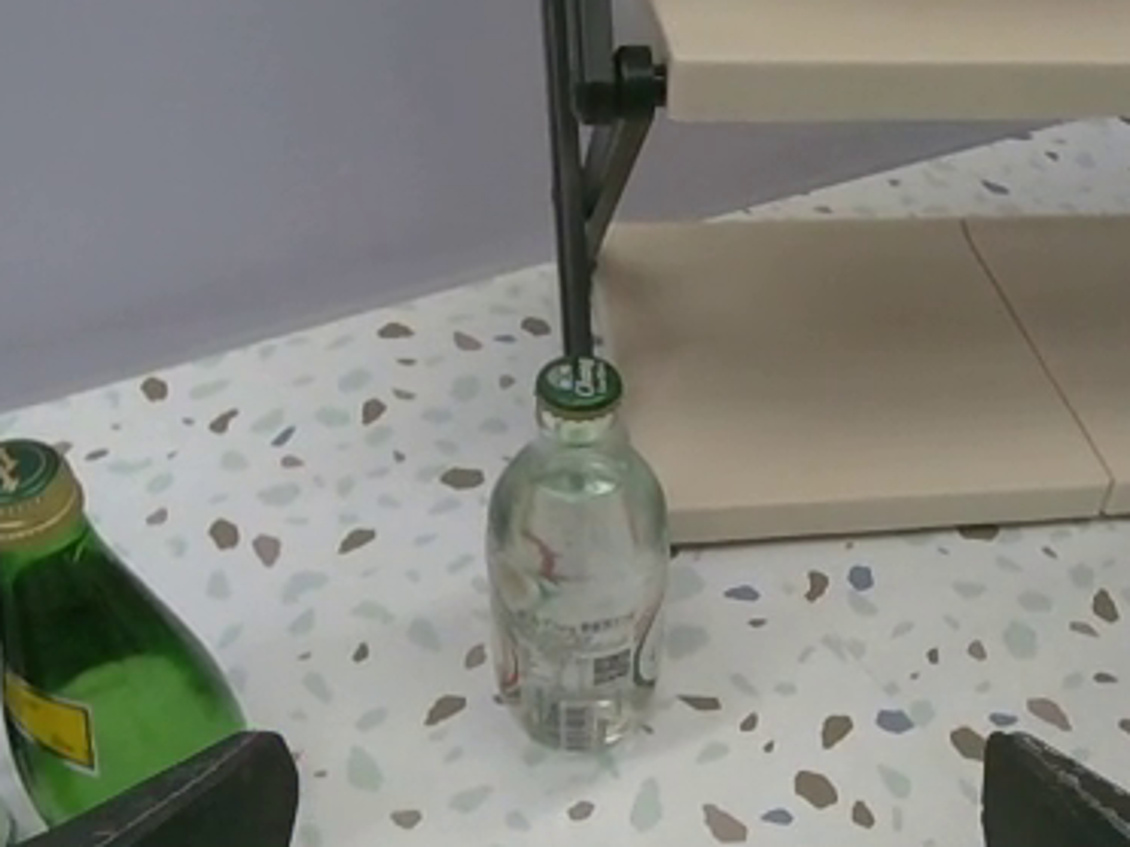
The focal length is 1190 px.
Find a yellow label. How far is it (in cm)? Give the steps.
Position in the image: (53, 720)
Edges: (5, 703), (91, 741)
Span in the image = √((91 − 5)² + (741 − 703)²) = 94 px
Actual span ≈ 2.6 cm
Distance = focal length × actual span ÷ span in the image = 1190 × 2.6 ÷ 94 = 32.9 cm
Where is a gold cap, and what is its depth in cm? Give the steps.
Position in the image: (19, 492)
Edges: (1, 444), (33, 539)
Span in the image = √((33 − 1)² + (539 − 444)²) = 100 px
Actual span ≈ 2.6 cm
Distance = focal length × actual span ÷ span in the image = 1190 × 2.6 ÷ 100 = 30.9 cm
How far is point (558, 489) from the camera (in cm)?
38.7
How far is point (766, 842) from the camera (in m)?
0.454
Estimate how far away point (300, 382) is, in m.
0.621
